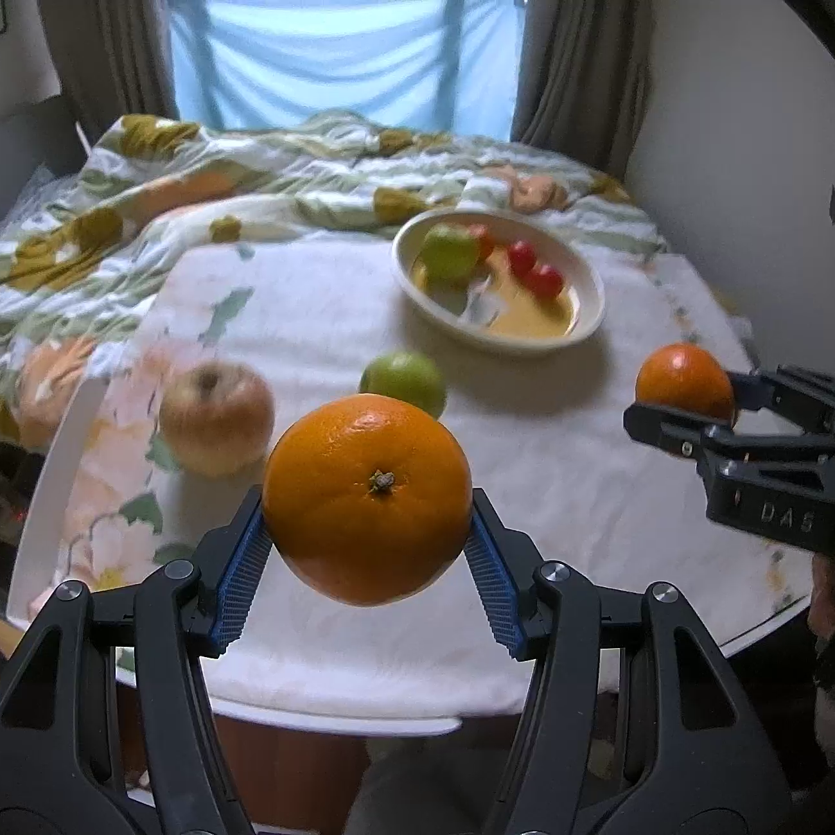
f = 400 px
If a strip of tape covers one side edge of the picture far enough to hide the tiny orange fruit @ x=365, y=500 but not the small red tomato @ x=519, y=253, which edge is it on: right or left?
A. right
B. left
B

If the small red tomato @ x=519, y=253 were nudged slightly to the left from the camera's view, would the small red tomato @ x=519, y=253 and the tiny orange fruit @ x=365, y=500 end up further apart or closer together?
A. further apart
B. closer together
B

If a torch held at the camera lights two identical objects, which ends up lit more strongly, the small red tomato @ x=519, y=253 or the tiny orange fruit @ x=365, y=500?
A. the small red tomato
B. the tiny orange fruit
B

